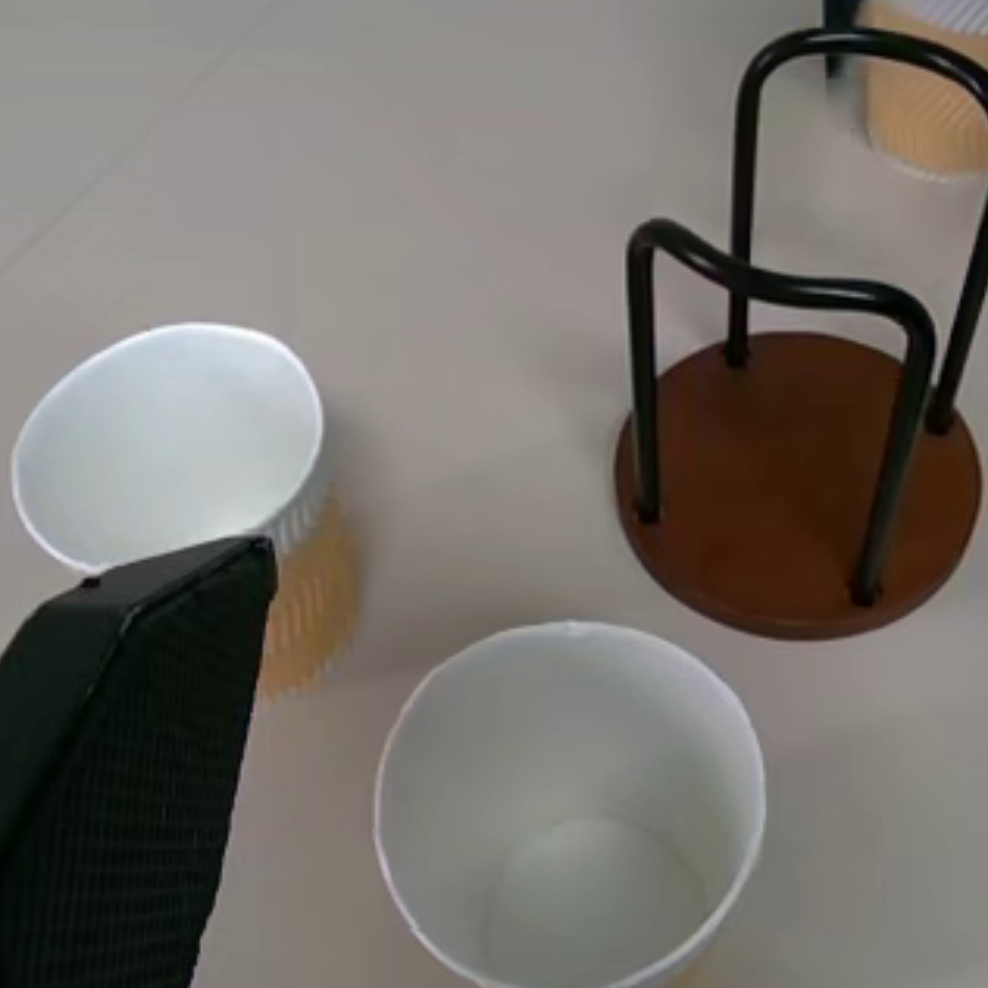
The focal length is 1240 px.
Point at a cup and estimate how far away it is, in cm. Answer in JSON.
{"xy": [179, 439], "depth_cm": 31.7}
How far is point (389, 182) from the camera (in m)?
0.46
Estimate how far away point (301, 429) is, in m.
0.30
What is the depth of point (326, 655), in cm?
34.1
